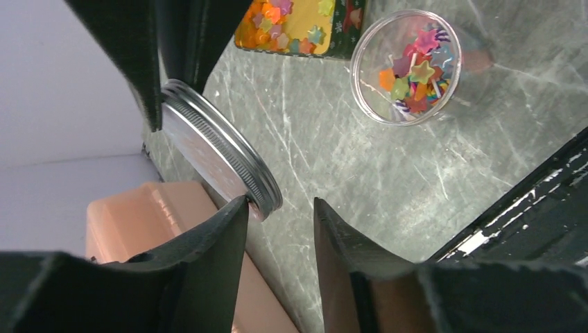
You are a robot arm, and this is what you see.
(1) Work out how far the spot at pixel (377, 218) is from the spot at pixel (249, 211). (Unit: metres)
Solution: 0.256 metres
(2) please estimate depth for the spot at pixel (377, 218)
(Unit: metres)
Solution: 0.367 metres
(3) How far is it from the spot at pixel (462, 147) over to the spot at pixel (532, 268)? (Unit: metres)
Solution: 0.292 metres
(4) Less than 0.1 metres from the camera: is that where the spot at pixel (534, 224) is? True or false?
Solution: False
(5) Work out how far the spot at pixel (249, 211) is from the camera's viewpoint. (Unit: metres)
Solution: 0.148 metres
(6) Assess if the spot at pixel (462, 147) is at a larger distance from the camera than the spot at pixel (532, 268). True or false?
Solution: True
(7) Find the depth of the spot at pixel (206, 107). (Unit: metres)
Solution: 0.118 metres
